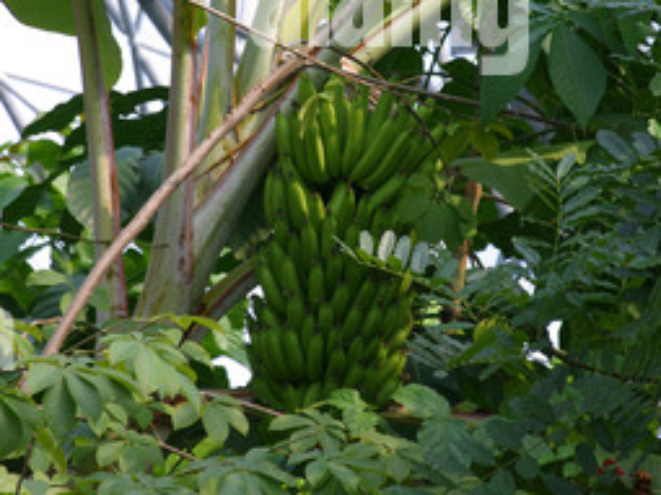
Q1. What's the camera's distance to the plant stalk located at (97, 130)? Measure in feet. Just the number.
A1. 15.5

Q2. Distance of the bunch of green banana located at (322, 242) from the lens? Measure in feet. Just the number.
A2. 13.7

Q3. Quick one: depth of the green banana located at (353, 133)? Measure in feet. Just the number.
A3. 13.9

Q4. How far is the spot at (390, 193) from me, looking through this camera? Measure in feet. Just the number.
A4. 13.9

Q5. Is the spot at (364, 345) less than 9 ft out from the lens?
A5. No

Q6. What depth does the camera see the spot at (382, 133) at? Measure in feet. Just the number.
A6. 13.9

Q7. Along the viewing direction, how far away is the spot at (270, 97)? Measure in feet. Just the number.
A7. 15.0

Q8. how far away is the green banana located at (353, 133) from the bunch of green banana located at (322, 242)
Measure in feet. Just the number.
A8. 0.8

